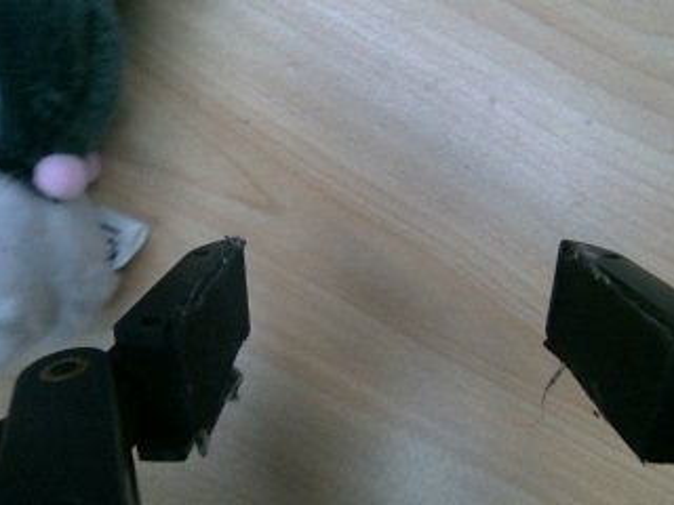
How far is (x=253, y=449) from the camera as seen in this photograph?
143 millimetres

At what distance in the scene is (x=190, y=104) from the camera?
0.447ft

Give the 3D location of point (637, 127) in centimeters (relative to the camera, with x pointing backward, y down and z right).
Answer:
(-14.4, -4.1, 9.8)

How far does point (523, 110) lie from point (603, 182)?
3.6 cm

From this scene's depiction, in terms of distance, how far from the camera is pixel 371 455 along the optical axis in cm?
14.6

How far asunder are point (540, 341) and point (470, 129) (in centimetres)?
7.2

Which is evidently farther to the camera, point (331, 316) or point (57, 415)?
point (331, 316)

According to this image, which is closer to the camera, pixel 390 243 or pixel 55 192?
pixel 55 192

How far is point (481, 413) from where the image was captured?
5.78 inches

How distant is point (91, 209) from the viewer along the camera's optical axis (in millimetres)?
120

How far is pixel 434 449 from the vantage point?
14.7 cm

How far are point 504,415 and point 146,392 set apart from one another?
0.391 ft

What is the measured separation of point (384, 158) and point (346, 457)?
95mm

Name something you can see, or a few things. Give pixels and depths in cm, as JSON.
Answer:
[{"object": "small fabric tag", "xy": [125, 238], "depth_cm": 13.0}]

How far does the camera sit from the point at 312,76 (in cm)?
13.7

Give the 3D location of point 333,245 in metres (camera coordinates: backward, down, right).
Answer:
(-0.141, -0.002, -0.001)

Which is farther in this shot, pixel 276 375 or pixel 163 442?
pixel 276 375

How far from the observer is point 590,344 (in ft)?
0.270
